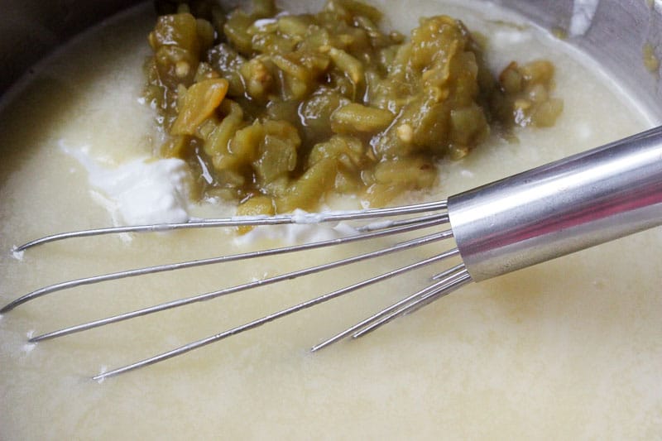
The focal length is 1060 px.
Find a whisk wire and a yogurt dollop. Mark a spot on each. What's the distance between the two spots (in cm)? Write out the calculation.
Whisk wire: pixel (245, 286), depth ≈ 27.0 cm
Yogurt dollop: pixel (139, 189), depth ≈ 30.9 cm
Offset in the image plane ≈ 4.3 cm
Depth offset = 30.9 - 27.0 = 3.9 cm
Distance = √(offset in the image plane² + depth offset²) = √(4.3² + 3.9²) = 5.8 cm
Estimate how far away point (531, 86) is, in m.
0.330
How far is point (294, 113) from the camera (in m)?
0.320
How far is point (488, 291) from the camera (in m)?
0.297
